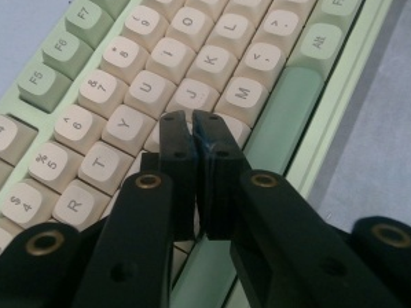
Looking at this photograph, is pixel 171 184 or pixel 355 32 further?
pixel 355 32

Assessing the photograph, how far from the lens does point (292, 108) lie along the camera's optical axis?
0.122 meters

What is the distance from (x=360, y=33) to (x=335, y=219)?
0.271ft

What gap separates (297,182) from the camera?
0.119m

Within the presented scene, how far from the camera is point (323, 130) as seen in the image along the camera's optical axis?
12.6cm

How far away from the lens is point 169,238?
0.063m

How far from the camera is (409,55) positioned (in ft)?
0.519

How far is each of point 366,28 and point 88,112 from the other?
5.03 inches

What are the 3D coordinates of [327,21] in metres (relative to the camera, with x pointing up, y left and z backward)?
(0.058, -0.053, -0.137)

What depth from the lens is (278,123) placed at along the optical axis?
12.0cm

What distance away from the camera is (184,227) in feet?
0.282

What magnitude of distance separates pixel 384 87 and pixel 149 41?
4.50 inches

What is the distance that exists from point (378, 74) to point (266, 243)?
130mm

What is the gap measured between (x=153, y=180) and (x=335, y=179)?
0.094 meters

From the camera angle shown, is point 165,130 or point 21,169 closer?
point 165,130

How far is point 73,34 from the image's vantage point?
0.130 meters

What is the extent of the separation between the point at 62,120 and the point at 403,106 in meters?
0.155

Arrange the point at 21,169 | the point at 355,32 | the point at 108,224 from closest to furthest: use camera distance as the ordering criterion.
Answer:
1. the point at 108,224
2. the point at 21,169
3. the point at 355,32

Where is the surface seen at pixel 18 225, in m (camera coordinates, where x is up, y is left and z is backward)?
(-0.028, 0.073, -0.108)

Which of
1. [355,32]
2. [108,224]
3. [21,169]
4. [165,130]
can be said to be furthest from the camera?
[355,32]

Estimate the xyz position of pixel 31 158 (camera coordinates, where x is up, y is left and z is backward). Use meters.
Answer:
(-0.002, 0.071, -0.114)

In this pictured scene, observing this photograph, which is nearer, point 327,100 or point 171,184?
point 171,184

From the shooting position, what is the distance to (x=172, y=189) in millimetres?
75
